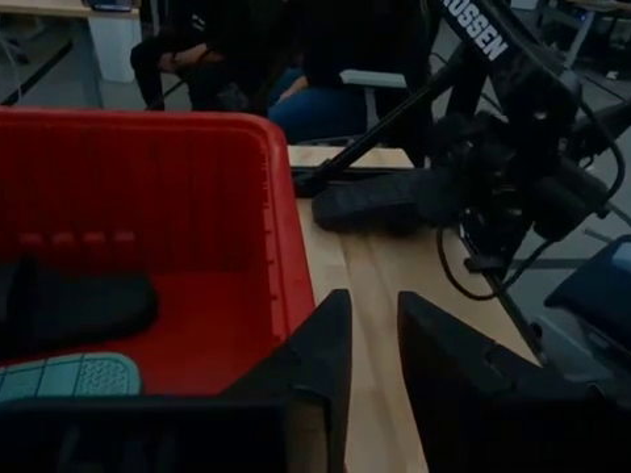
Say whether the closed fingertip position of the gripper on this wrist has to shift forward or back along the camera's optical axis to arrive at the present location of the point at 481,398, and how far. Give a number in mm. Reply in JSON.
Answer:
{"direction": "back", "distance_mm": 52}

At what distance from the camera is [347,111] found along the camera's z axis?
177.4cm

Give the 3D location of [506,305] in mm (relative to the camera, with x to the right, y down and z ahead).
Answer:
(257, 93, 558)

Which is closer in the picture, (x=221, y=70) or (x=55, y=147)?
(x=55, y=147)

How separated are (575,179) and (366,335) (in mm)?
274

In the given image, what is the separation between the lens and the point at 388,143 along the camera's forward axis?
906 millimetres

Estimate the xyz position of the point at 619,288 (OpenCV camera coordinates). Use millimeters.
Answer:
(759, 130, 1017)

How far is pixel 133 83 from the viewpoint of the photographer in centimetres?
317.3

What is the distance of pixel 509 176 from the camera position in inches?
16.25

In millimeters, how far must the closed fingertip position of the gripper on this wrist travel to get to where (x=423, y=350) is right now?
29

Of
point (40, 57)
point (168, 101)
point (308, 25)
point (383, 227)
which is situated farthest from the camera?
point (40, 57)

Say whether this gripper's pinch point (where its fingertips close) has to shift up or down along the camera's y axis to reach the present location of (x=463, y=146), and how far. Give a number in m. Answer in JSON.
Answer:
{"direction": "up", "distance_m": 0.113}

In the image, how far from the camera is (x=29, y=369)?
1.035ft

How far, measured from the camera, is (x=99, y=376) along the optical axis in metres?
0.310

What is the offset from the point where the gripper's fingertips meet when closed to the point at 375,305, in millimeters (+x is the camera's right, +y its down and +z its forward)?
(61, 67, 428)

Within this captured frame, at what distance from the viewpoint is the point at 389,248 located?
2.063ft

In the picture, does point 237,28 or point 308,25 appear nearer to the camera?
point 308,25

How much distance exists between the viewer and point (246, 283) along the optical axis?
0.529 meters

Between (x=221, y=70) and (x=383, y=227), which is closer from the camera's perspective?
(x=383, y=227)

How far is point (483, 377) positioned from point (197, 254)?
0.485 metres

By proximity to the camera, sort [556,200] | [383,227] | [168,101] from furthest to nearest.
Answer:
[168,101], [383,227], [556,200]

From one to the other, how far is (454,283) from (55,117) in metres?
0.498

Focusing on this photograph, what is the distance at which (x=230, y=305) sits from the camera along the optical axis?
50.1cm

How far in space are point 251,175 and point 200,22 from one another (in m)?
2.055

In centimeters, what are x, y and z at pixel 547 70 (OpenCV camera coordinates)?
(19.7, -14.1, 35.0)

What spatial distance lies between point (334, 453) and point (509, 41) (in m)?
0.397

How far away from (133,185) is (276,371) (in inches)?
17.13
